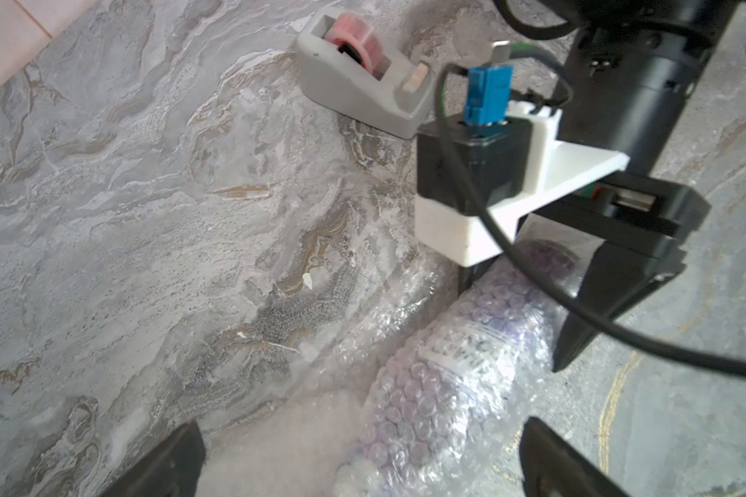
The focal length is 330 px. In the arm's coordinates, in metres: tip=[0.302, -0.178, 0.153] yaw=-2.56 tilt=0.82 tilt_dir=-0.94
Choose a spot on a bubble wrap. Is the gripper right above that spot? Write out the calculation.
Bubble wrap: pixel (449, 395)
Where the gripper would land: (368, 405)
Gap right in the image ≈ 0.044 m
Gap up in the image ≈ 0.006 m
Image right, in the arm's axes = (cos(yaw), sin(yaw)) = (cos(-2.56), sin(-2.56)) = (-0.836, -0.549)
Image up, in the arm's axes = (-sin(yaw), cos(yaw)) = (0.549, -0.836)
Move = gap right · image right + gap up · image up = 0.044 · (-0.836, -0.549) + 0.006 · (0.549, -0.836) = (-0.033, -0.029) m
New position = tip + move = (0.302, -0.178) + (-0.033, -0.029) = (0.269, -0.207) m
Distance to move = √((-0.033)² + (-0.029)²) = 0.044 m
Lined up (within 0.02 m)? 0.044 ≥ 0.02, so no
